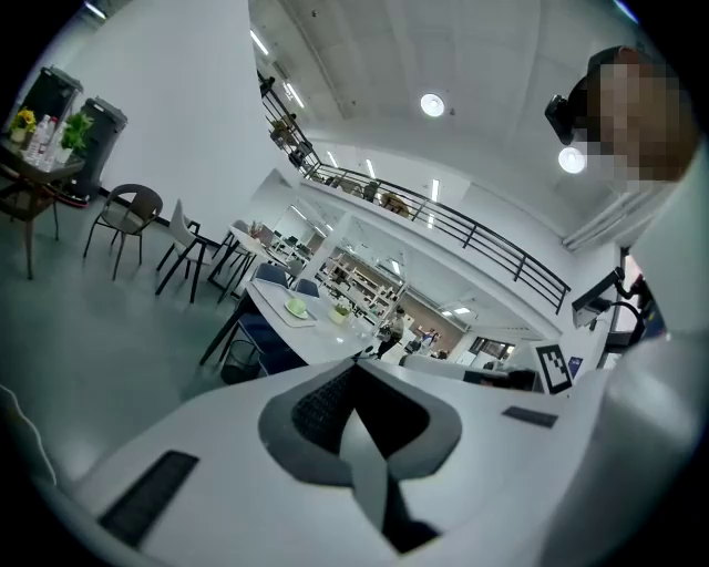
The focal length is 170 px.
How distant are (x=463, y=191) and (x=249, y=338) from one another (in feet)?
17.589

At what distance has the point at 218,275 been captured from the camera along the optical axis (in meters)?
2.121

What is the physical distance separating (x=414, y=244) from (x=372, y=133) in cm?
360.2

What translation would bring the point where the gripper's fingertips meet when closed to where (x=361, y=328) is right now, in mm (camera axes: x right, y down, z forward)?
(73, 425, 1511)

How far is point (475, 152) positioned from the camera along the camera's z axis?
2590 mm

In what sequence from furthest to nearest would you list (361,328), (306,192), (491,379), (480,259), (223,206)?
1. (306,192)
2. (480,259)
3. (223,206)
4. (361,328)
5. (491,379)

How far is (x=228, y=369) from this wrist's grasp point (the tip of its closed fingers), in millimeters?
1390

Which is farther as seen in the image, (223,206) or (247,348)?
(223,206)

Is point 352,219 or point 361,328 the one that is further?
point 352,219

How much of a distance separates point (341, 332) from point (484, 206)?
4385 mm

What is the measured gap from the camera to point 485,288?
270.1 cm

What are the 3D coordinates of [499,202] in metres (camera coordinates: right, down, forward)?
(3.551, -1.912, 3.103)

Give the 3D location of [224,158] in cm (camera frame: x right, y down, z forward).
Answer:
(-206.7, -194.8, 192.6)

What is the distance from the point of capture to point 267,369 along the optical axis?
0.799 m

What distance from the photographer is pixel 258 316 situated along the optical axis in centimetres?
117.0

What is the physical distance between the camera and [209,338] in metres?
1.121

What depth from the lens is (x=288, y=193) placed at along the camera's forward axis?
5338mm

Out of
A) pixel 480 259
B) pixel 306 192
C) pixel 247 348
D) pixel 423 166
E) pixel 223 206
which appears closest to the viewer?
pixel 247 348

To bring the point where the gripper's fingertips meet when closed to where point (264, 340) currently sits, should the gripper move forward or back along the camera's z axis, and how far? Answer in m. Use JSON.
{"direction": "forward", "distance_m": 0.882}

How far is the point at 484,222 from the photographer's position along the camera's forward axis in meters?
3.146

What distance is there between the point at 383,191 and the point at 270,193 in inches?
142.81

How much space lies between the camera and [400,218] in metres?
3.412

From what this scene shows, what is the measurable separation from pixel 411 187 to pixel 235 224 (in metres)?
4.974

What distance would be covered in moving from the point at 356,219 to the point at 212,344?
13.532 feet

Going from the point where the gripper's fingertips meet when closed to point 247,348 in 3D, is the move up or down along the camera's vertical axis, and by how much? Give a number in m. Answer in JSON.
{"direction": "down", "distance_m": 0.447}

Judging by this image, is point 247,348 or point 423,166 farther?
point 423,166

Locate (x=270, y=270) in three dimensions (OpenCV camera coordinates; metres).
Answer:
(-0.612, -0.070, 1.167)
